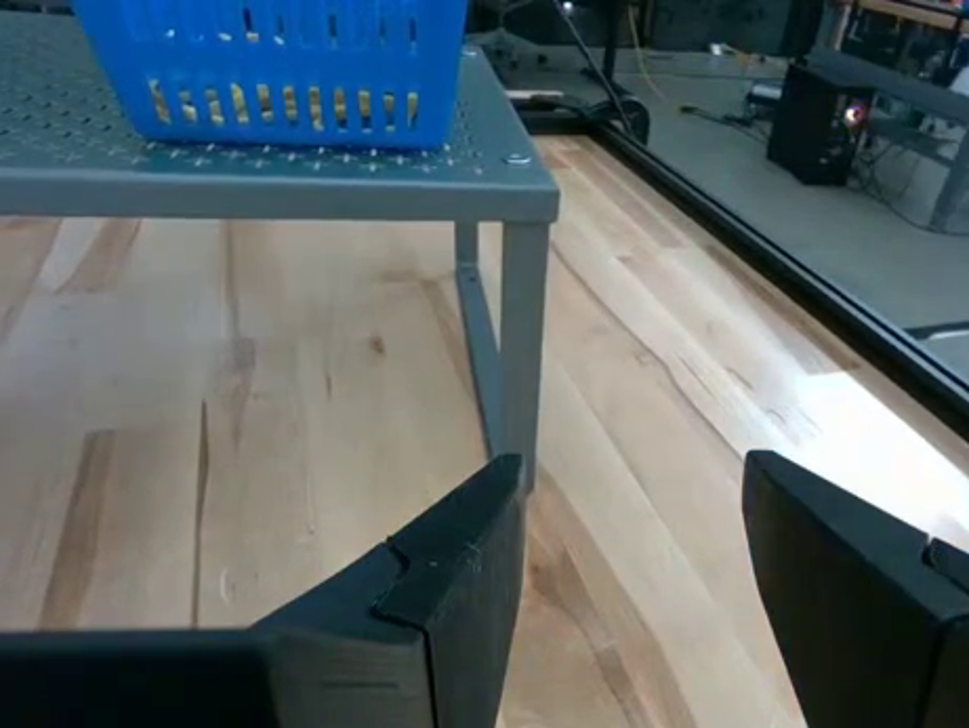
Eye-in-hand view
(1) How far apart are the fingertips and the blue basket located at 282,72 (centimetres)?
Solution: 17.0cm
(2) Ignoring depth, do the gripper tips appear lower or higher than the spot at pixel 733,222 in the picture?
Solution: lower
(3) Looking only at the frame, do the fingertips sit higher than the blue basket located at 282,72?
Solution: no
